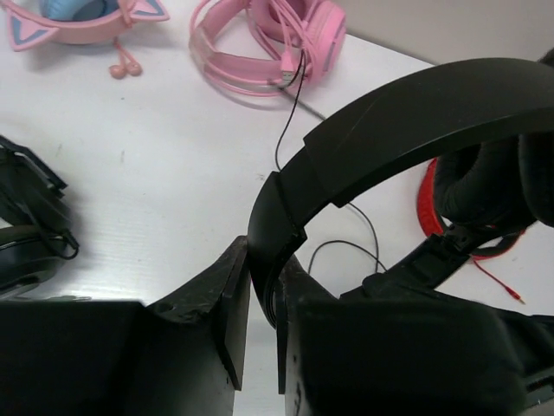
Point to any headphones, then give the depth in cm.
x=407, y=121, 8.2 centimetres

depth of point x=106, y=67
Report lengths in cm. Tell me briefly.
In camera coordinates, point x=106, y=67 has a depth of 42.2 centimetres.

